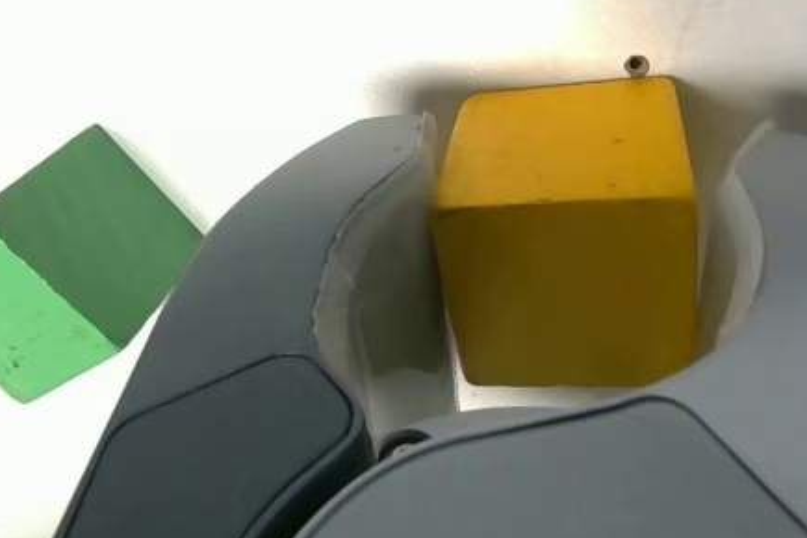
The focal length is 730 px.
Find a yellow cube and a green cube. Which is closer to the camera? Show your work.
Yellow cube: pixel (568, 203), depth ≈ 10.8 cm
Green cube: pixel (49, 281), depth ≈ 14.5 cm
Compare the depths: 10.8 < 14.5
Closer to the camera: yellow cube
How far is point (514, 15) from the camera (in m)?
0.14
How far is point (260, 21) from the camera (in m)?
0.15
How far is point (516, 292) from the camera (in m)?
0.12
